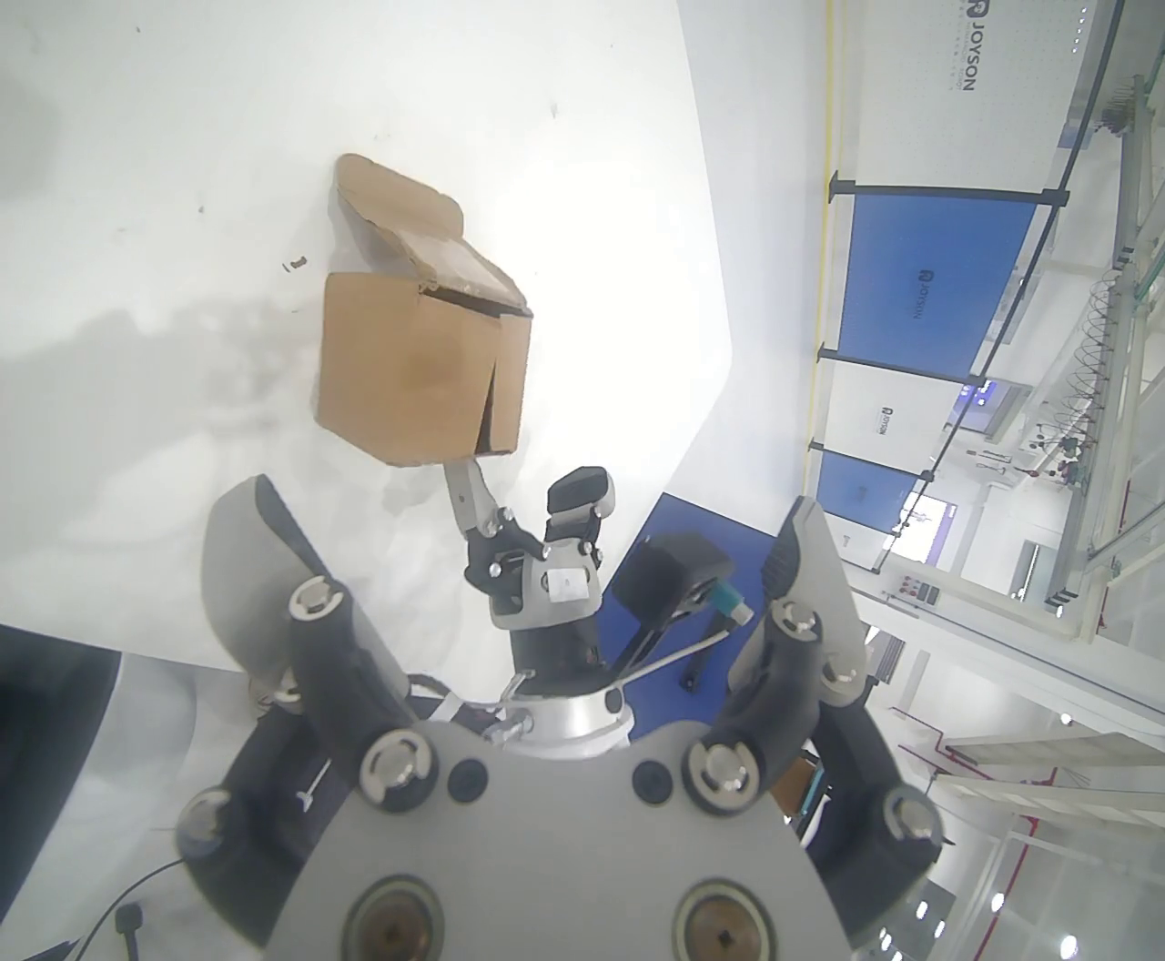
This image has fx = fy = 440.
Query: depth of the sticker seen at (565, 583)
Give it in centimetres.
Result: Somewhere near 27.2 centimetres.
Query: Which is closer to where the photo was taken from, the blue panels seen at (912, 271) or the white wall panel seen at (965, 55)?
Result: The white wall panel is nearer the lens.
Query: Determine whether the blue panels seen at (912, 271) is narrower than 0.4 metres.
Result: no
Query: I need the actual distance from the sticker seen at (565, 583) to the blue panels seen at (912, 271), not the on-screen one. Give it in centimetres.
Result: 359.8 centimetres or so.
